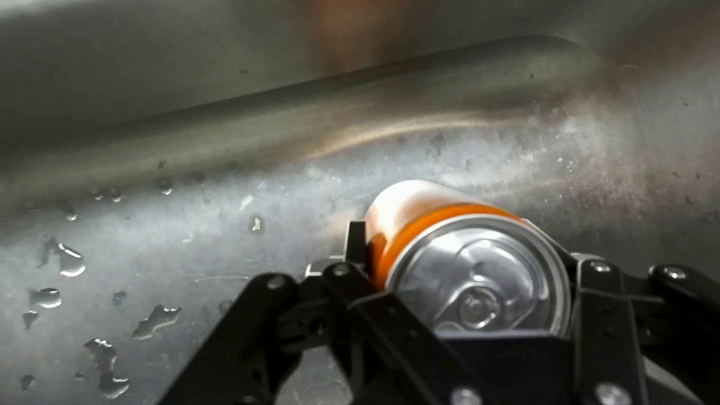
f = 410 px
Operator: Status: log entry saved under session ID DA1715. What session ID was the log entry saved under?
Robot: The log entry was saved under session ID DA1715.
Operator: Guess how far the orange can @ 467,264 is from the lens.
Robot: approximately 119mm
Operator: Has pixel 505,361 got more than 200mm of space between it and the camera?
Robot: no
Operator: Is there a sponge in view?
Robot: No, there isn't one.
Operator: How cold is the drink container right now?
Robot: The photo can't show its temperature, so I can't tell.
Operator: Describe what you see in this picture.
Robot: A black gripper is around an orange and white can with a silver top, lying in what looks like a metal sink. The metal surface has drops of water on the left and some whitish marks and specks.
